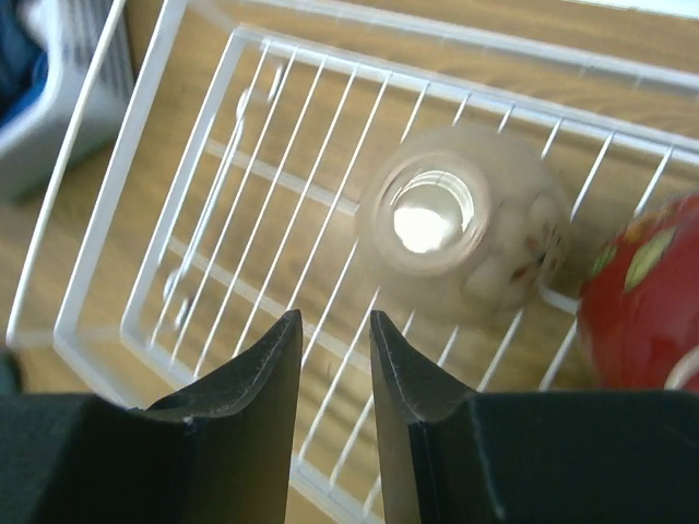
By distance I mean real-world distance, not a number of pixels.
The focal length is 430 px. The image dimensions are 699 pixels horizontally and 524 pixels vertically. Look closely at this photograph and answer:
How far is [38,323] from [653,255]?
1.975ft

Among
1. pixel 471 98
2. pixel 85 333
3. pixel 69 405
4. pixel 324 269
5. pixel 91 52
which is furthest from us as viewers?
pixel 85 333

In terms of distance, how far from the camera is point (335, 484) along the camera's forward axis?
1.048 ft

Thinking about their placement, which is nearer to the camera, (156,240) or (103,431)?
(103,431)

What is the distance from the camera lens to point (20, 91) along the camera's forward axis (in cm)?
38.9

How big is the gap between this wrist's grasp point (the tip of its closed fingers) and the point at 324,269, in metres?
0.186

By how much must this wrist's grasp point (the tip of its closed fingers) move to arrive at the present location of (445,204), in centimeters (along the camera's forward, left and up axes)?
(1.7, -4.2, 4.3)

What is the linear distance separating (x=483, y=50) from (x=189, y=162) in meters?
0.230

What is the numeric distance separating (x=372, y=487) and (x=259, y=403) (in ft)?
0.853

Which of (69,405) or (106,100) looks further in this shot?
(106,100)

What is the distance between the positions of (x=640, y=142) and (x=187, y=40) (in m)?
0.402

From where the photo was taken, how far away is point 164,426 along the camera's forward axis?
43 millimetres

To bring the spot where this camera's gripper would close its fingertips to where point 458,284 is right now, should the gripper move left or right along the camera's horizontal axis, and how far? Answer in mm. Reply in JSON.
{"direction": "right", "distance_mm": 51}

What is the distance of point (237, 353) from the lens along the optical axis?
36.8cm

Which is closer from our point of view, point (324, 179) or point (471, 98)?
point (471, 98)

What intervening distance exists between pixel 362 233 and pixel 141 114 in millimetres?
191

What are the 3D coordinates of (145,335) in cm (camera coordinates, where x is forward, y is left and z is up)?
(42.1, 20.4, -7.1)

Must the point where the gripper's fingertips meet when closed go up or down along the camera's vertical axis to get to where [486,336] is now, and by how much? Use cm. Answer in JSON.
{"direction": "down", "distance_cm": 2.7}

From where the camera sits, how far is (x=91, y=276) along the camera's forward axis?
30.7 cm

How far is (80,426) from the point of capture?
0.116 feet

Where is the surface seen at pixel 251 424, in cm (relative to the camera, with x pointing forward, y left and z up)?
(7.7, 1.8, -2.9)

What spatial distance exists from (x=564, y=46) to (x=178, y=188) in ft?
0.947

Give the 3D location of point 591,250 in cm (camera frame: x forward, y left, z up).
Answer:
(25.0, -14.1, 0.8)

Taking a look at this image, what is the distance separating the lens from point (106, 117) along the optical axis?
0.402m

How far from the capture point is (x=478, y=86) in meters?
0.289

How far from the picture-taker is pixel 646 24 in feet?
0.814

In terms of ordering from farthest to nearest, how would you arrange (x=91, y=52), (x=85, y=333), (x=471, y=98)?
(x=85, y=333) → (x=91, y=52) → (x=471, y=98)
